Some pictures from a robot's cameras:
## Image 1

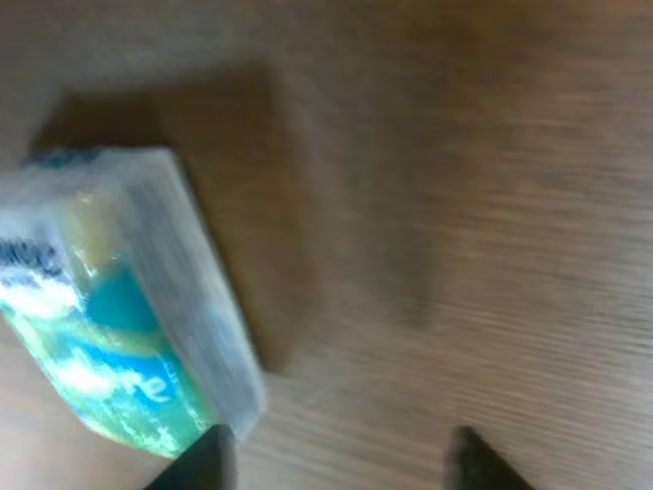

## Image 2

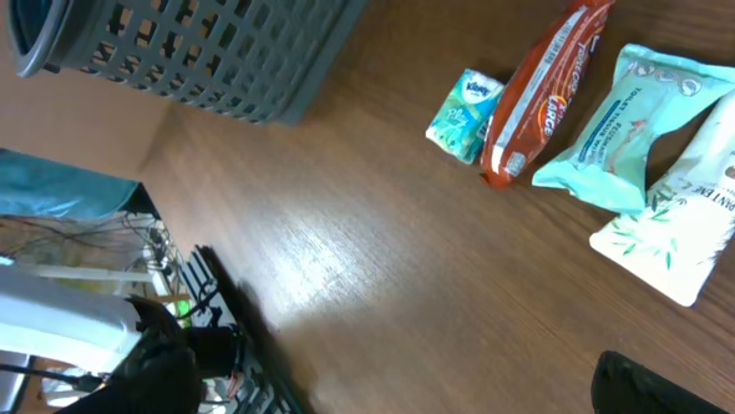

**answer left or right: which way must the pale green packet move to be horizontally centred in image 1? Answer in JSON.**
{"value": "right"}

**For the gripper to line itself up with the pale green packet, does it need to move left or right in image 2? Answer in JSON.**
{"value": "right"}

